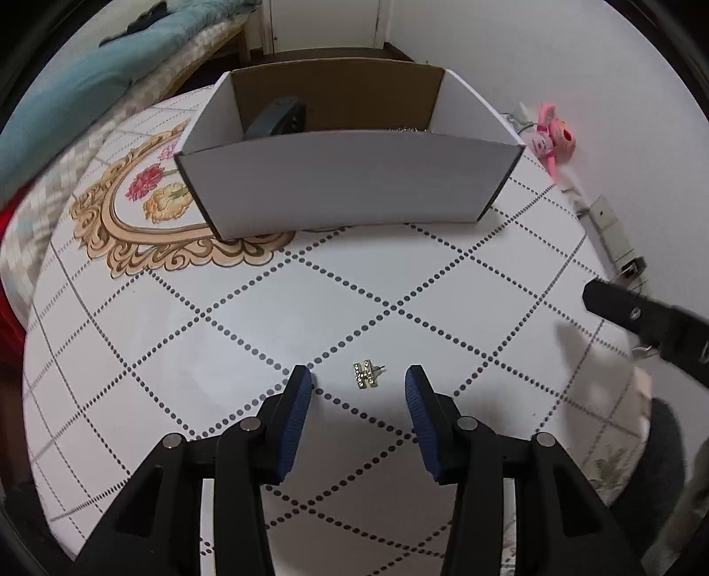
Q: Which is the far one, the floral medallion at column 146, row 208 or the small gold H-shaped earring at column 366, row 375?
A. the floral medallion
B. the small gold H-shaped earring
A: A
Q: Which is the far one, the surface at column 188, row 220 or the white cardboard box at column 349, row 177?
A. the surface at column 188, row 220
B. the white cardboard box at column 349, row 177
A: A
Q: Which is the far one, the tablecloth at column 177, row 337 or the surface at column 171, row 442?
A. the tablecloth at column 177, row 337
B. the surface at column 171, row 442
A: A
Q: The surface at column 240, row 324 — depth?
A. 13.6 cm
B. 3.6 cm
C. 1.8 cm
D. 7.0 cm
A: A
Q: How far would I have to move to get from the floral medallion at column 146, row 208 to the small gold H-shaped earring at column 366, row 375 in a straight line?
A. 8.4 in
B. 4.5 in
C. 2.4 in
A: A
